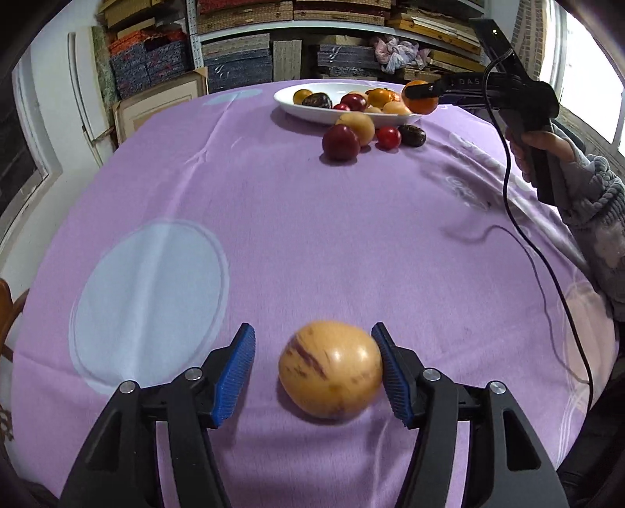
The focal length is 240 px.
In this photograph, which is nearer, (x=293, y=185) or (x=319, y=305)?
(x=319, y=305)

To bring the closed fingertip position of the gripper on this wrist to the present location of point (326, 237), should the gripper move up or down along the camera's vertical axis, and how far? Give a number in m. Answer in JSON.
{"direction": "up", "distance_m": 0.056}

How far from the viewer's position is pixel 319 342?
9.4 centimetres

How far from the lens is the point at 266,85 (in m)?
0.577

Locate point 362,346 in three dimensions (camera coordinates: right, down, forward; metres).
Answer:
(0.020, 0.033, 0.094)

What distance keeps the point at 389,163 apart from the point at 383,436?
0.844 ft

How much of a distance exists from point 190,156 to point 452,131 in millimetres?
457

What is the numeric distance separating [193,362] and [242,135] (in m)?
0.311

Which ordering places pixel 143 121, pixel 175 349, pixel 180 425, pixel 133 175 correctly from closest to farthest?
pixel 180 425
pixel 175 349
pixel 133 175
pixel 143 121

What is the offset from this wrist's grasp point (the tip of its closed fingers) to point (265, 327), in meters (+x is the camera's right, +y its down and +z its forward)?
(-0.027, 0.001, 0.004)

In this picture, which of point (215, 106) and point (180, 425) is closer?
point (180, 425)

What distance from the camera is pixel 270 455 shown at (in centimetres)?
9.0

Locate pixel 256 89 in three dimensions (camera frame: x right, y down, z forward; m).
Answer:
(-0.168, -0.517, 0.549)

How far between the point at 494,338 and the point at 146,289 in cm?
25.0

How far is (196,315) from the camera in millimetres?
138

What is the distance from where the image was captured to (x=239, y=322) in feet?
0.447

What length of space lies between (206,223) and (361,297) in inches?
5.50

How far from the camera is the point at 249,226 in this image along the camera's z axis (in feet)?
0.605

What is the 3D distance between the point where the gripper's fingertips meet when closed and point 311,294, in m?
0.024

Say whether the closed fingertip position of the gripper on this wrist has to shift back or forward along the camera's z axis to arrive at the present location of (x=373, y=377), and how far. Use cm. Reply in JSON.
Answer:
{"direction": "back", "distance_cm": 4.1}

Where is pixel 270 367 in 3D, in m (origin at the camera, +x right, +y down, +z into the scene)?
(-0.023, 0.054, 0.120)

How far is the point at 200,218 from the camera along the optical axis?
19.4 cm

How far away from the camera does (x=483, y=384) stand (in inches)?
4.12

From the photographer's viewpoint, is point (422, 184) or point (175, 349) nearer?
point (175, 349)

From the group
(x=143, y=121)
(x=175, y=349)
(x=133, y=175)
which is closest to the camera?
(x=175, y=349)

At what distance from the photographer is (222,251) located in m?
0.169

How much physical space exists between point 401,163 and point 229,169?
19.6 cm
